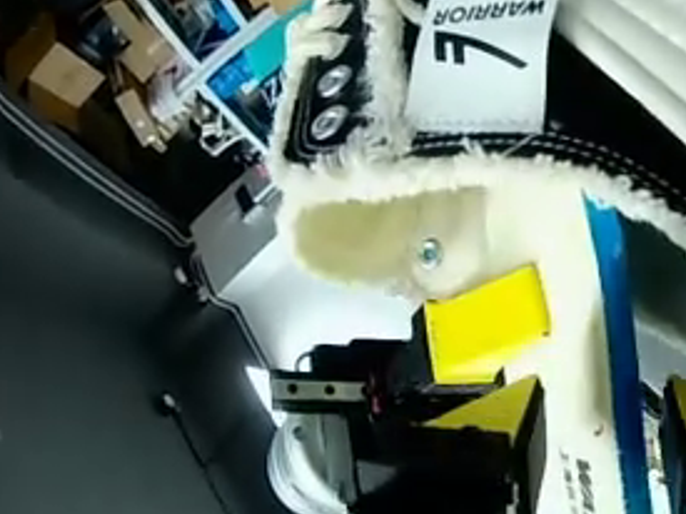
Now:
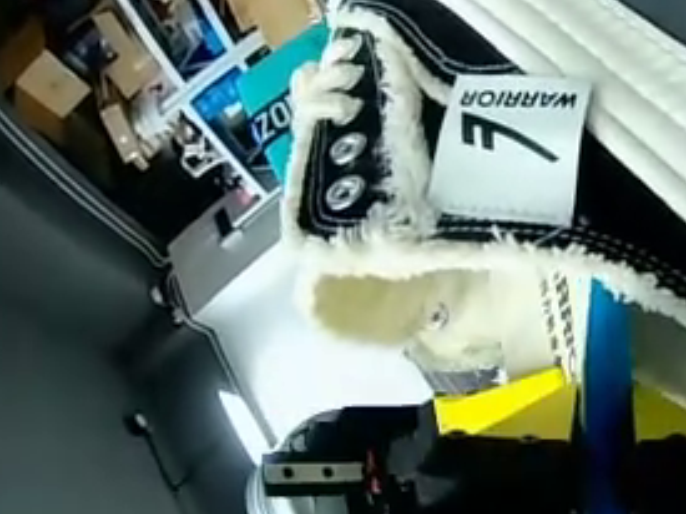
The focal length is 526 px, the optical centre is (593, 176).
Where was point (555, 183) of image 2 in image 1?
[524, 89]
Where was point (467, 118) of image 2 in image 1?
[439, 36]
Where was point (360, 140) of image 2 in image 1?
[346, 72]
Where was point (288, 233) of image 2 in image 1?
[276, 166]
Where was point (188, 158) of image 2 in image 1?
[206, 137]
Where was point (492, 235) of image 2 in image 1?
[463, 148]
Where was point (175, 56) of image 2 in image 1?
[188, 37]
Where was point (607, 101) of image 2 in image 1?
[586, 12]
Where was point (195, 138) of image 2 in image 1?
[213, 117]
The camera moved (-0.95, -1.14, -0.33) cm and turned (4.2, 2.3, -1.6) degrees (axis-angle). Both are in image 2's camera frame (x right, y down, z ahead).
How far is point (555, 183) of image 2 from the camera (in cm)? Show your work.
Same point in image 1: (524, 89)
Lens distortion: small
Corrected for the turn = (524, 89) rotated by (-4.2, -2.3, 1.6) degrees = (505, 126)
Disparity in y = 126 - 183 = -57 px
Pixels from centre = 126 - 176 = -50 px
Depth = (focal length * move down - pixels from centre * move ahead) / disparity = (526 * (-1.14) - (-50) * (-0.33)) / (-57) = (-599.64 - 16.5) / (-57) = -616.14 / (-57) = 10.8 cm
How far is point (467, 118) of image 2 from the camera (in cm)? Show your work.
Same point in image 1: (439, 36)
Lens distortion: too large to triangulate
Depth by eye ≈ 12.5 cm
